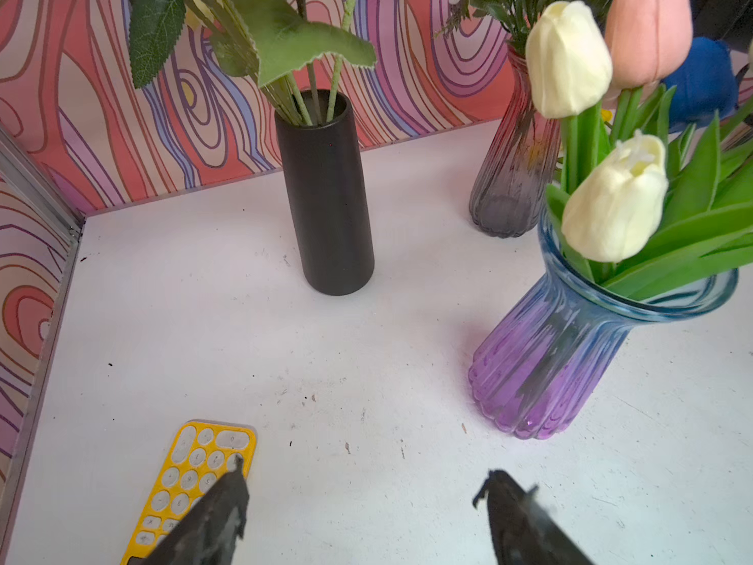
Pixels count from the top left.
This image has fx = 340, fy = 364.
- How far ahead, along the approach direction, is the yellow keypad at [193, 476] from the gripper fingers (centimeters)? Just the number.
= 16.4
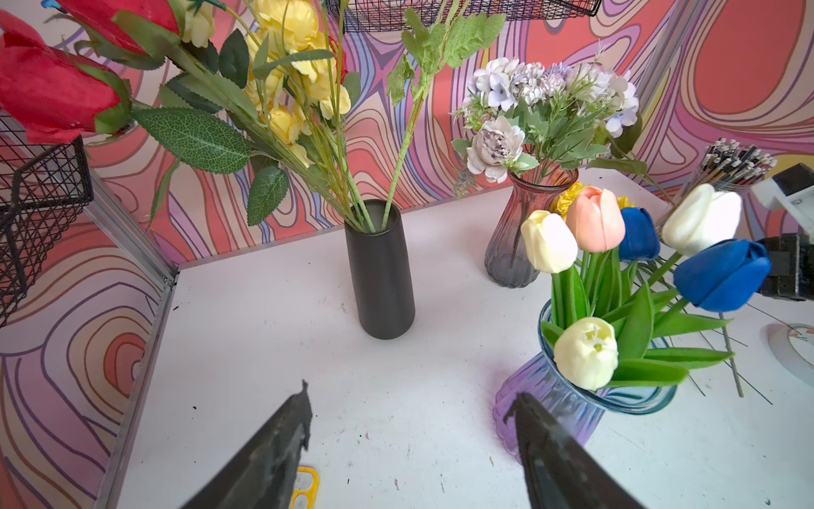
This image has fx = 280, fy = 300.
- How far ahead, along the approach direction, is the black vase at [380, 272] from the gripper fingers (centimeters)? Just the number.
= 25.3
